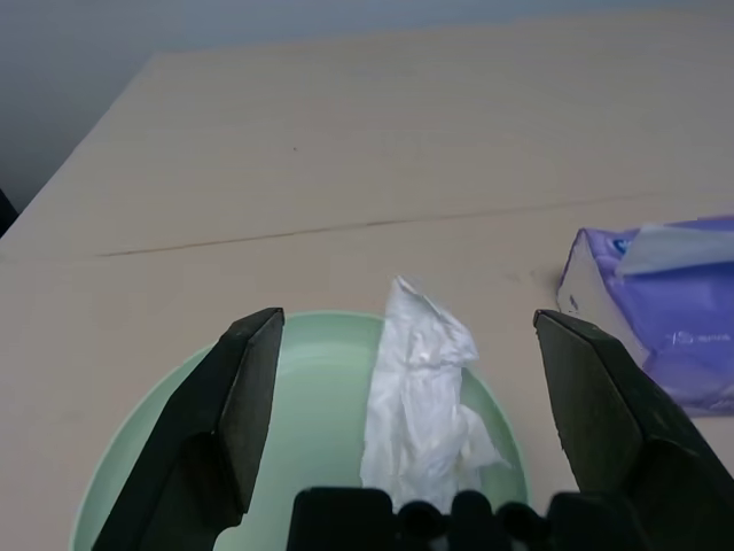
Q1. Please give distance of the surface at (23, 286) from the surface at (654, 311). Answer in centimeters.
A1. 45.8 cm or so.

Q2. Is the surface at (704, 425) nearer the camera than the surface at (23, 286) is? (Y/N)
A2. Y

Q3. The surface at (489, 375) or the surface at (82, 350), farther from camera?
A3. I think the surface at (82, 350).

